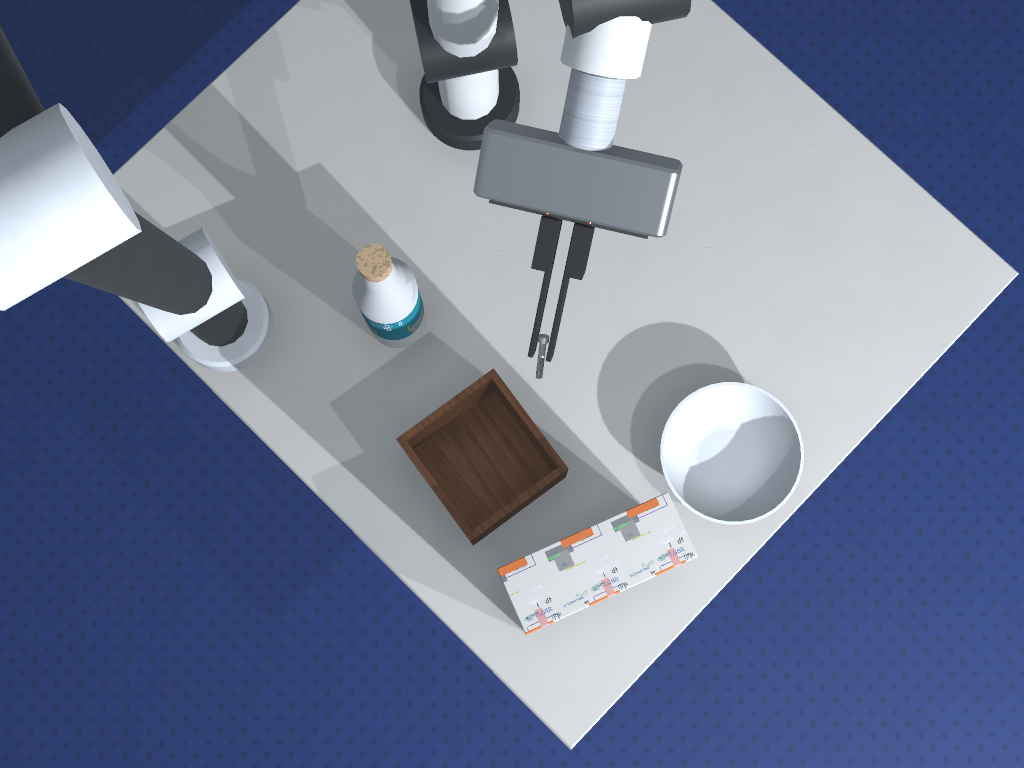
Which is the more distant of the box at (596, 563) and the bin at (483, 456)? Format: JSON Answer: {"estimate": "bin"}
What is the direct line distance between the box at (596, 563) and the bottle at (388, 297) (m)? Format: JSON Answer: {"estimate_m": 0.30}
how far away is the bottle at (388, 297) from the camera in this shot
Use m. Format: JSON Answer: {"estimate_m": 1.19}
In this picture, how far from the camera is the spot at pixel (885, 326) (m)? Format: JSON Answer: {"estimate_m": 1.36}
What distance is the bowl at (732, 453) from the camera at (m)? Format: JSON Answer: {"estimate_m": 1.33}
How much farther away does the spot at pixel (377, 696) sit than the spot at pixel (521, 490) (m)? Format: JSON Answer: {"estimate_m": 0.59}
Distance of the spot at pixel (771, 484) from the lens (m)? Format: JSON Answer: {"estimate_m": 1.32}
